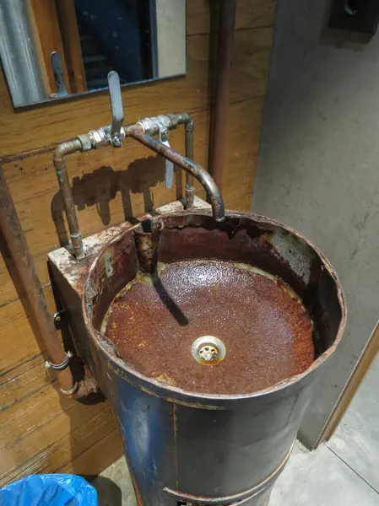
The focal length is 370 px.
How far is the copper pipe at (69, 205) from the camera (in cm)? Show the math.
Endpoints: (73, 139), (76, 258)
True size ≈ 23.3 cm
Size in pixels = √((76 - 73)² + (258 - 139)²) = 119 px
Depth = focal length · true size / size in pixels = 370 · 23.3 / 119 = 72.4 cm
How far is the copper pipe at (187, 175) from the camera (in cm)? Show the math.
Endpoints: (189, 117), (190, 208)
True size ≈ 21.8 cm
Size in pixels = √((190 - 189)² + (208 - 117)²) = 91 px
Depth = focal length · true size / size in pixels = 370 · 21.8 / 91 = 88.6 cm
